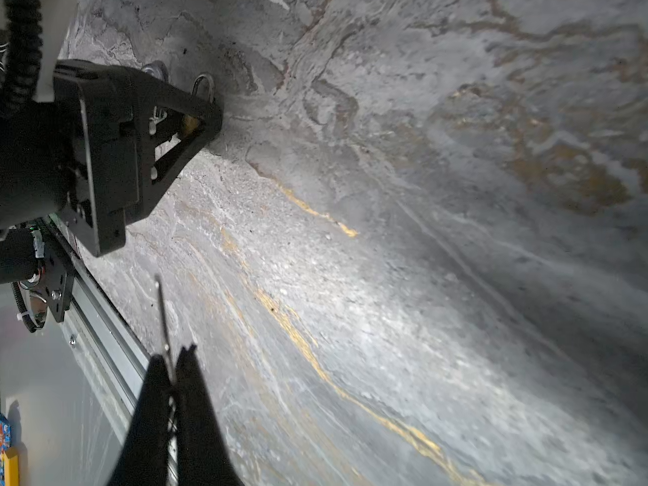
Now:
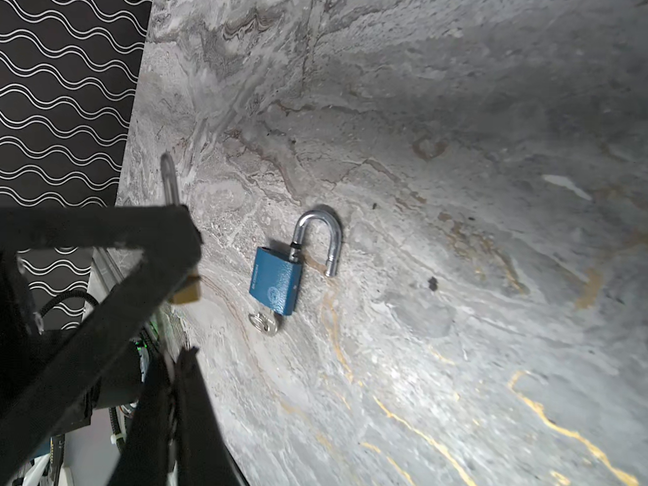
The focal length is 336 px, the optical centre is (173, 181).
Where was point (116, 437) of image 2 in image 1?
[22, 315]
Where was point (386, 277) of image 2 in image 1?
hidden
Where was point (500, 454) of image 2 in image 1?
[238, 206]
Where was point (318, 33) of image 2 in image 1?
out of view
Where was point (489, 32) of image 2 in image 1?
out of view
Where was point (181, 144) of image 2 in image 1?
hidden
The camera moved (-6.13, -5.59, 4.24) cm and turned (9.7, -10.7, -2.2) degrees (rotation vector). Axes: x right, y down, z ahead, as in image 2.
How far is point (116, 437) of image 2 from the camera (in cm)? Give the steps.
In image 1: (22, 315)
Lens distortion: small, but non-square pixels can throw off triangulation
Depth by eye ≈ 43.0 cm
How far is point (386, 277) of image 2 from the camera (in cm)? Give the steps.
In image 1: hidden, so can't triangulate
Depth by eye ≈ 18.2 cm
